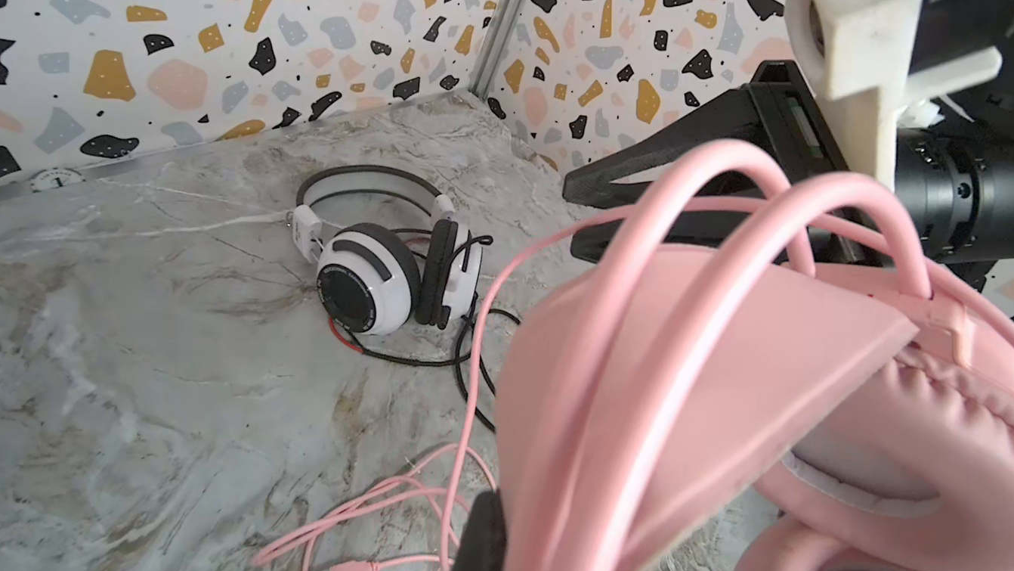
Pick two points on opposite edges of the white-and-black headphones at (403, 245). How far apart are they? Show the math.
Physical span: about 18.7 cm
Opposite edges: (304, 256), (483, 237)
Span in pixels = sqrt((483 - 304)^2 + (256 - 237)^2) = 180 px
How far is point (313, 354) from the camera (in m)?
0.467
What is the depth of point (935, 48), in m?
0.131
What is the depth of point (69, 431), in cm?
35.6
